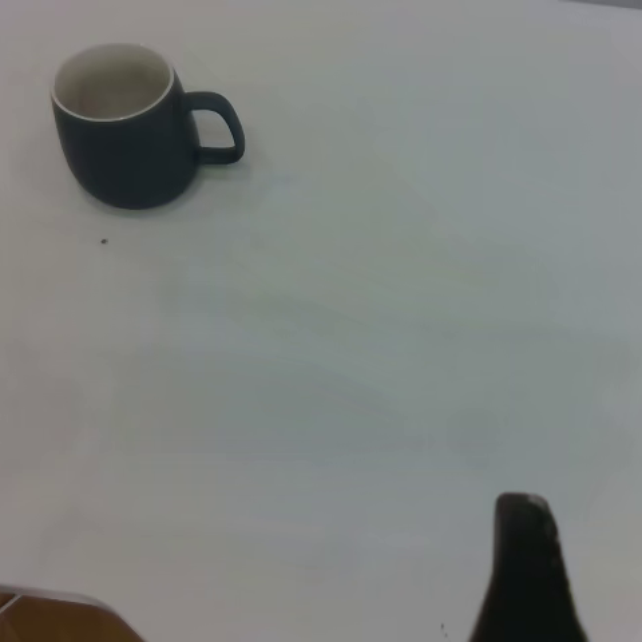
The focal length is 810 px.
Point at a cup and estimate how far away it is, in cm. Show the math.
Position in the image: (122, 106)
Edge pixels: (67, 161), (184, 91)
Apparent size = √((184 − 67)² + (161 − 91)²) = 136 px
Real size ≈ 9.8 cm
Distance from the camera = focal length × real size / apparent size = 810 × 9.8 / 136 = 58.4 cm
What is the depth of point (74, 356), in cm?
54.2
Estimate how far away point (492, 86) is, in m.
0.689
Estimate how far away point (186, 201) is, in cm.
61.4
